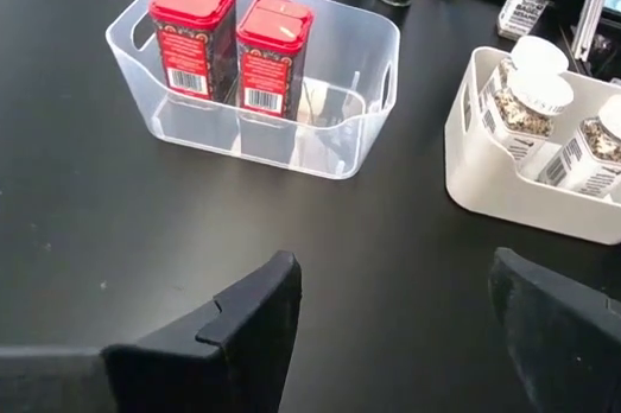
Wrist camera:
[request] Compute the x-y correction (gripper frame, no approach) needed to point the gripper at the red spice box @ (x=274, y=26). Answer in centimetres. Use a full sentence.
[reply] The in-plane displacement from the gripper axis to the red spice box @ (x=274, y=26) amounts to 7.3 centimetres left and 8.2 centimetres up.
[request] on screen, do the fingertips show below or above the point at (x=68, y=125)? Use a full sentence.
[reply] In the image, the fingertips are below the point at (x=68, y=125).
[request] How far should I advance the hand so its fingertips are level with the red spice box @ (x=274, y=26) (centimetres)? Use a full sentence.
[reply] The fingertips would come level with the red spice box @ (x=274, y=26) after a forward move of 21.6 centimetres.
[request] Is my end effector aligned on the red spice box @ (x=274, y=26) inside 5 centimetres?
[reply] No.
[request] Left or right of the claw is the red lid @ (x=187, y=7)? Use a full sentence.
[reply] To center on the red lid @ (x=187, y=7), the arm must translate left.
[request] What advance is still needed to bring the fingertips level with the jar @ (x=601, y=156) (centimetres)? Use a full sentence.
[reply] In the gripper's forward direction, the gap from the tips to the jar @ (x=601, y=156) measures 20.2 centimetres.
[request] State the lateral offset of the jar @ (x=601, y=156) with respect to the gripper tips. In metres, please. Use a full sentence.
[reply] Seen from the wrist camera, the jar @ (x=601, y=156) is offset from the fingertips by 0.182 metres right.
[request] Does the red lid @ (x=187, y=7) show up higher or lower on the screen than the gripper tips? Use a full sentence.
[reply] In the image, the red lid @ (x=187, y=7) appears higher than the gripper tips.
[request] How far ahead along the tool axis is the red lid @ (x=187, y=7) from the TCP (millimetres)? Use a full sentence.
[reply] The approach-axis offset between the TCP and the red lid @ (x=187, y=7) is 206 millimetres.
